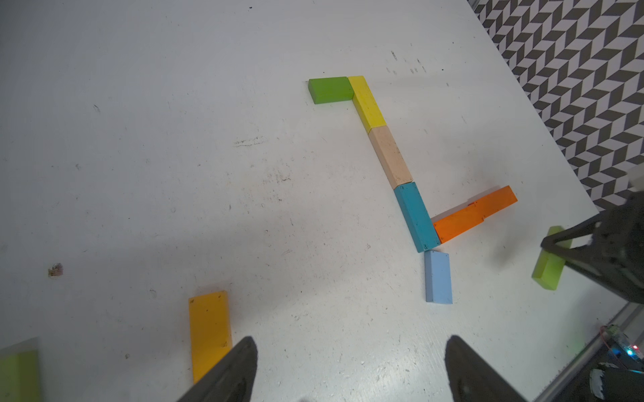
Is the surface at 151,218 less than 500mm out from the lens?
yes

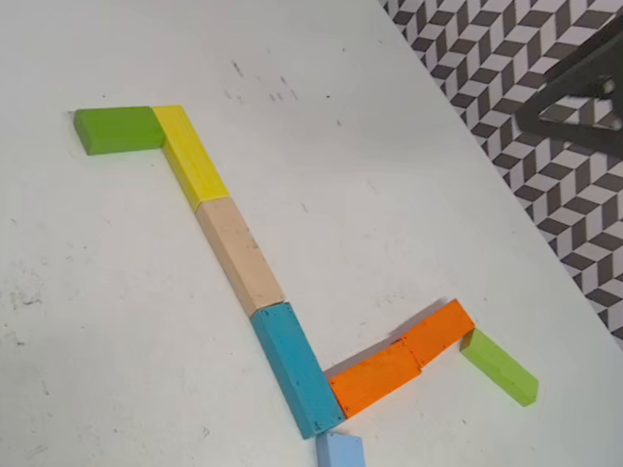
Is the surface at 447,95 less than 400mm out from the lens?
no

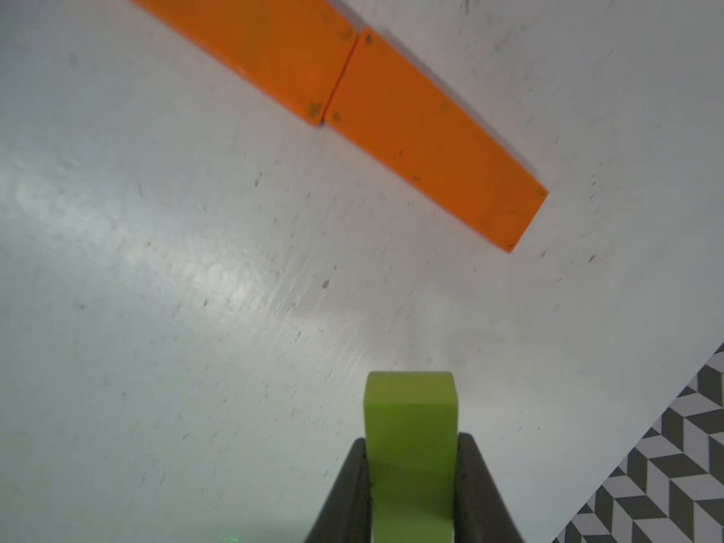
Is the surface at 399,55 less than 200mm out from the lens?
yes

